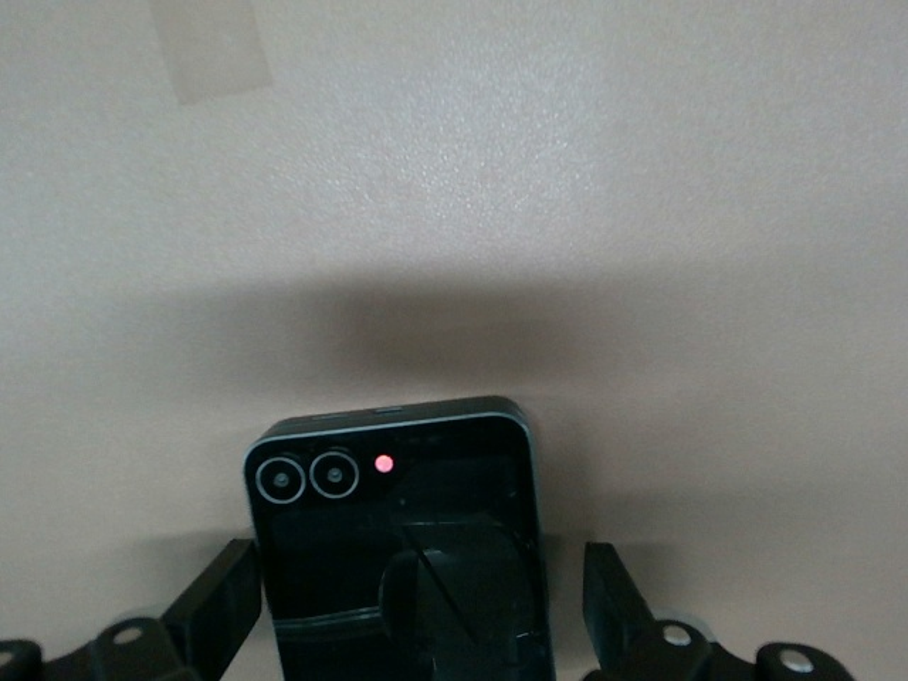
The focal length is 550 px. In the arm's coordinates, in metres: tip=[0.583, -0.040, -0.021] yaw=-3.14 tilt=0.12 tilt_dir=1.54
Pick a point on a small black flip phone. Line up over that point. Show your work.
Small black flip phone: at (397, 554)
Spot straight below the gripper: (423, 554)
Offset right in the image ≈ -0.004 m
Offset up in the image ≈ 0.016 m
Image right, in the arm's axes = (cos(yaw), sin(yaw)) = (cos(-3.14), sin(-3.14)) = (-1.000, -0.002)
Image up, in the arm's axes = (-sin(yaw), cos(yaw)) = (0.002, -1.000)
Move = offset right × image right + offset up × image up = -0.004 × (-1.000, -0.002) + 0.016 × (0.002, -1.000) = (0.004, -0.016) m
Goal = tip + move = (0.583, -0.040) + (0.004, -0.016) = (0.587, -0.056) m
Length of the move = √(0.004² + (-0.016)²) = 0.016 m
Lined up already (within 0.02 m)? 0.016 < 0.02, so yes
